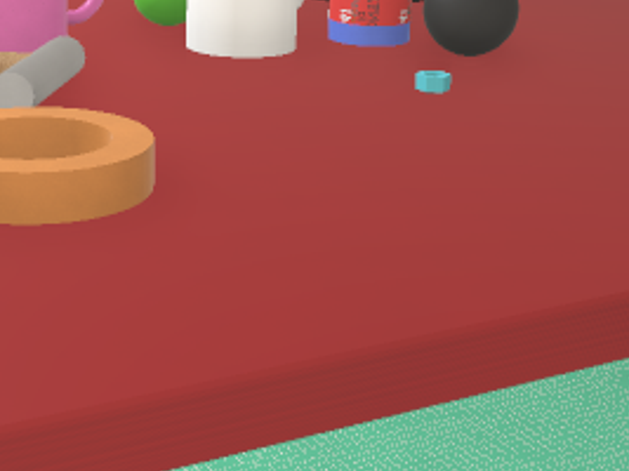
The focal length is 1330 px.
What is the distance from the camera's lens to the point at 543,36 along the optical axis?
1.036 m

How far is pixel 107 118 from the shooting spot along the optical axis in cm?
65.8

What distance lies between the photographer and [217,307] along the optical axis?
50.0cm

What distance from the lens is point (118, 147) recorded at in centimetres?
61.1
